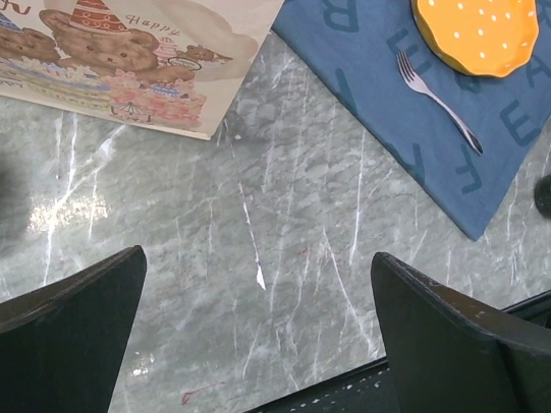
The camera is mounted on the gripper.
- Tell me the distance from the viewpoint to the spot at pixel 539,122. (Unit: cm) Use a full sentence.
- From the lens, the spot at pixel 539,122 is about 53.4 cm away.
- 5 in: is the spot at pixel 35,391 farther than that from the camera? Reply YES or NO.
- NO
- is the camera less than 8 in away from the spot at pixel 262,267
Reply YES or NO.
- NO
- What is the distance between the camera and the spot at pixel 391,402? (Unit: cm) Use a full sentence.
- Looking through the camera, the spot at pixel 391,402 is about 41.2 cm away.
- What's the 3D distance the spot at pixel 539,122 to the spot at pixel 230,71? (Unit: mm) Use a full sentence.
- As the crow flies, the spot at pixel 539,122 to the spot at pixel 230,71 is 479 mm.
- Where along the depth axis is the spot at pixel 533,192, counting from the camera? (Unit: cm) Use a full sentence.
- In camera coordinates, the spot at pixel 533,192 has a depth of 52.2 cm.
